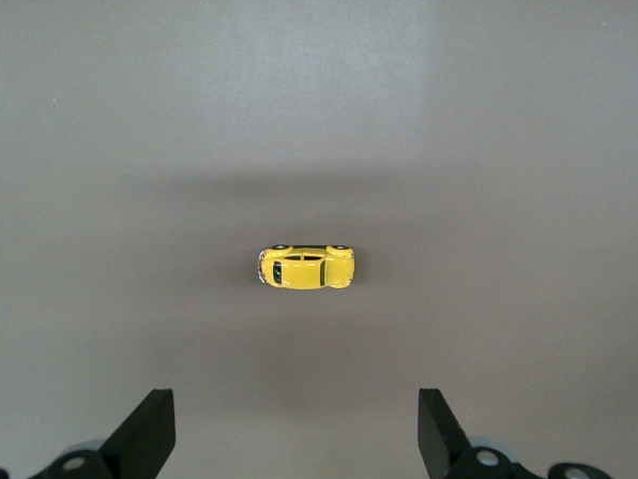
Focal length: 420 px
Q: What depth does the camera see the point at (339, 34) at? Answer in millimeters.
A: 416
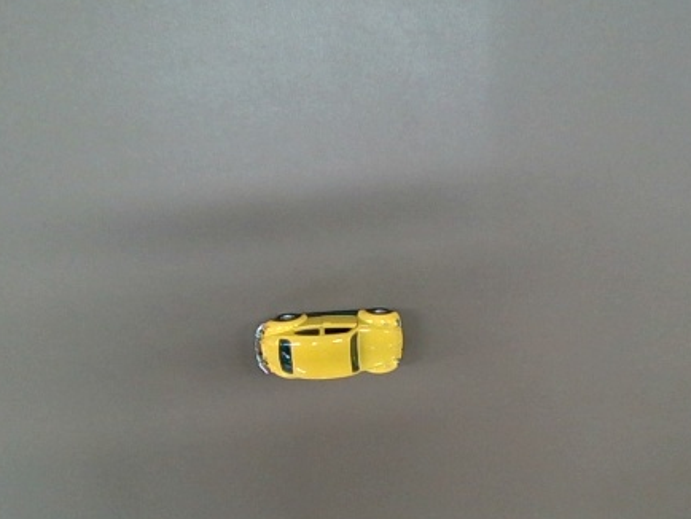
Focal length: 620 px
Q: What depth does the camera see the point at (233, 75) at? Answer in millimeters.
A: 424
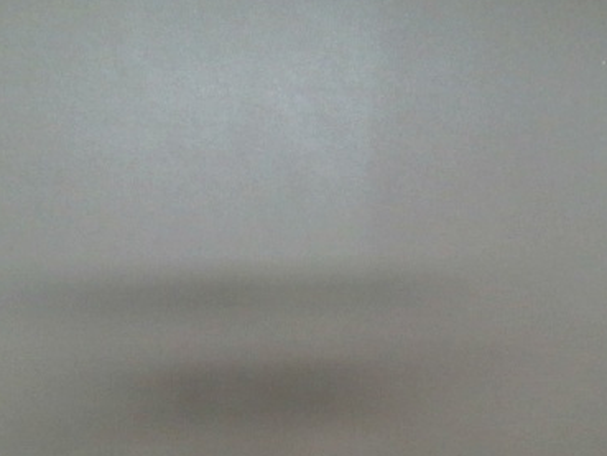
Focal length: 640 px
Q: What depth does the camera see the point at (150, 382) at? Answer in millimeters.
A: 506
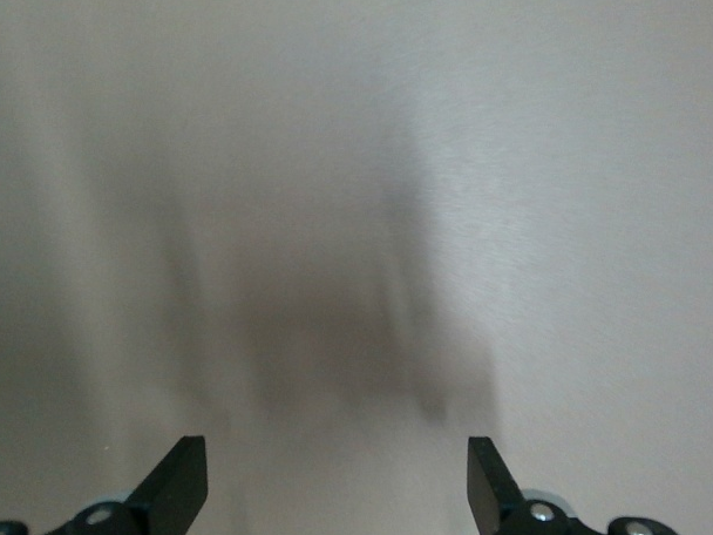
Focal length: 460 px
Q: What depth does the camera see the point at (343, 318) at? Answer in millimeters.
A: 178
